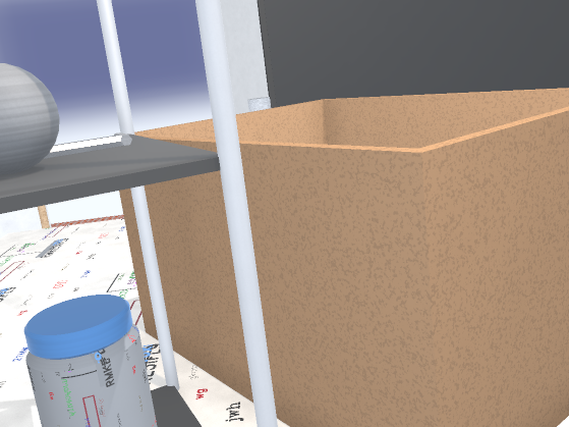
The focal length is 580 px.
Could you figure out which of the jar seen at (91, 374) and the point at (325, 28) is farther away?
The point at (325, 28).

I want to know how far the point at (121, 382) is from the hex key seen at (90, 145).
5.8 in.

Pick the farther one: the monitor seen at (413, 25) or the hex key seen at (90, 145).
The monitor.

